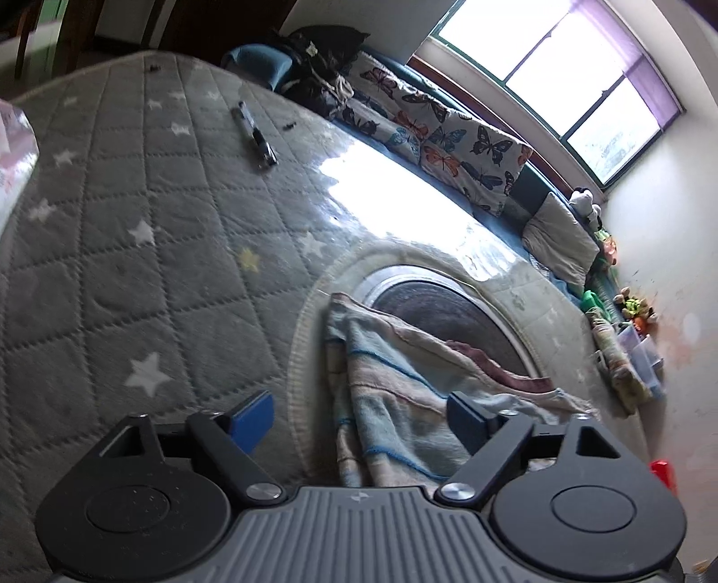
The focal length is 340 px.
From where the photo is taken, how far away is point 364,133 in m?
1.415

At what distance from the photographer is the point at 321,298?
0.239 metres

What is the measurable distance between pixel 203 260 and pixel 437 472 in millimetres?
199

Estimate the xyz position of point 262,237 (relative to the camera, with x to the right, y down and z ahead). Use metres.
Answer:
(-0.075, -0.059, 0.240)

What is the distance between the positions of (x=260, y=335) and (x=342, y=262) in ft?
0.349

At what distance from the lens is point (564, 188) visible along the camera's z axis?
2.004 metres

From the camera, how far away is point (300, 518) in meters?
0.052

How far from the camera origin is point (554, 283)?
169.5 centimetres

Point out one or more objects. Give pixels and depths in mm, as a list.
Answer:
- grey quilted star mat (134, 269): 168 mm
- grey pillow (561, 237): 1822 mm
- pale striped cloth (381, 358): 205 mm
- black bag (323, 58): 1166 mm
- round rug (448, 309): 326 mm

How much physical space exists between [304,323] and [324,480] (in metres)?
0.101

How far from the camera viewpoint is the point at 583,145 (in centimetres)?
217.4

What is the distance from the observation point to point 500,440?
0.263 ft

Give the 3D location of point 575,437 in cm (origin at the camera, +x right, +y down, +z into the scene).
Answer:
(5.9, 3.4, 7.4)

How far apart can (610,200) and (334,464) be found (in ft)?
10.875

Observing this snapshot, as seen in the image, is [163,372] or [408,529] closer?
[408,529]

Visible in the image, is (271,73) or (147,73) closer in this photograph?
(147,73)

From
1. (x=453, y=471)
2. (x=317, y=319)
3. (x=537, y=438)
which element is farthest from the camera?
(x=317, y=319)

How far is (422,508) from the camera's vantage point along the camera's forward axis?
55 millimetres
